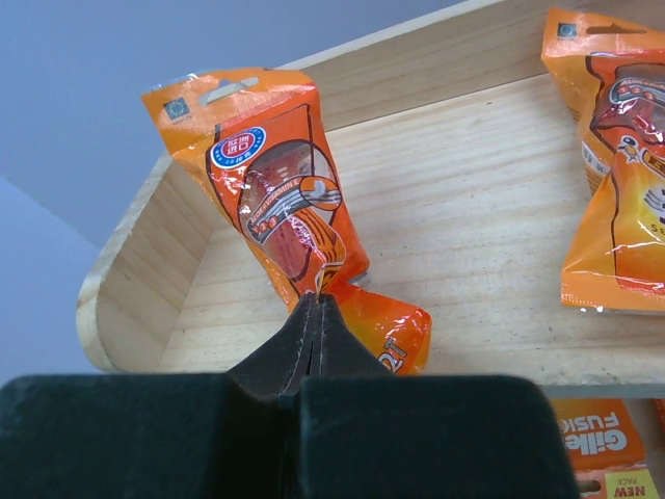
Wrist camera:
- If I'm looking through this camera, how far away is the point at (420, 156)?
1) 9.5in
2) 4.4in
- 1
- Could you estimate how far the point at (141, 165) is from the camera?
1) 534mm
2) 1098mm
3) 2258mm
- 1
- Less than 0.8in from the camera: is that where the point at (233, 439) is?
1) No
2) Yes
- 1
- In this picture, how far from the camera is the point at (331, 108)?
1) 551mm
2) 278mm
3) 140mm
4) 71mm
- 2
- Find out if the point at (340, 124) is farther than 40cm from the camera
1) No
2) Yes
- 1
